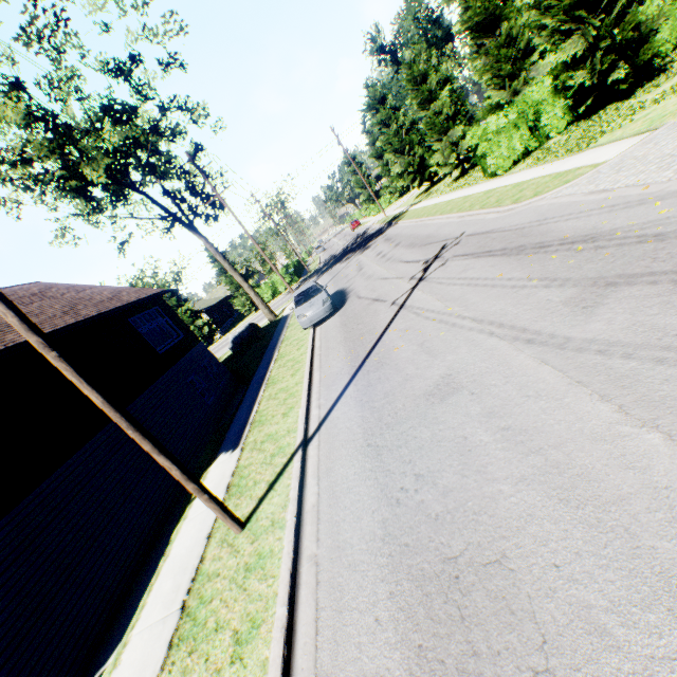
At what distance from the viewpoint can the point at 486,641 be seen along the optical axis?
2.72 meters

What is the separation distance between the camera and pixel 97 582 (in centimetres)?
836

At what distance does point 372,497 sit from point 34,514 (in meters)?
8.64

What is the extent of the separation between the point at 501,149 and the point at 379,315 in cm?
1300

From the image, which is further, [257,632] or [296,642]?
[257,632]

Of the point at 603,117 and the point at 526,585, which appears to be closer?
the point at 526,585

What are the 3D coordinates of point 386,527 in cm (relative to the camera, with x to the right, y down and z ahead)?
(60, 236, 423)

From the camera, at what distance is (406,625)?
3.18 meters

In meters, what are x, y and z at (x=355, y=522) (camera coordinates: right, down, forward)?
(0.24, 2.50, 4.61)

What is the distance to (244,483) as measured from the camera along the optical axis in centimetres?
727

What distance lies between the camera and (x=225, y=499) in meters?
7.21

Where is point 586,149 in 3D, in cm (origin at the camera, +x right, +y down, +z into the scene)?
(883, -672, 1205)

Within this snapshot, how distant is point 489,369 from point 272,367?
1038 cm

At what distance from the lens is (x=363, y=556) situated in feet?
13.4

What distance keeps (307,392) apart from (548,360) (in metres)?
6.13

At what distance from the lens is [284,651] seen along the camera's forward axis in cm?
363

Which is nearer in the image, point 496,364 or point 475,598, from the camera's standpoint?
point 475,598

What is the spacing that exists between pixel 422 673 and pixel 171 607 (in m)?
4.47

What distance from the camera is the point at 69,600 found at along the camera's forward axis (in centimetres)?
769

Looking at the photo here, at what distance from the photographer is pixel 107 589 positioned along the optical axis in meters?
8.44

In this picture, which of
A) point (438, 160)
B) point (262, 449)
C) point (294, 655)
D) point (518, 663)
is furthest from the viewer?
point (438, 160)

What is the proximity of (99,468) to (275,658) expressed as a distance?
9.21 m

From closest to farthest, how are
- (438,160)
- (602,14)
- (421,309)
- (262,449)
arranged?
(262,449), (421,309), (602,14), (438,160)
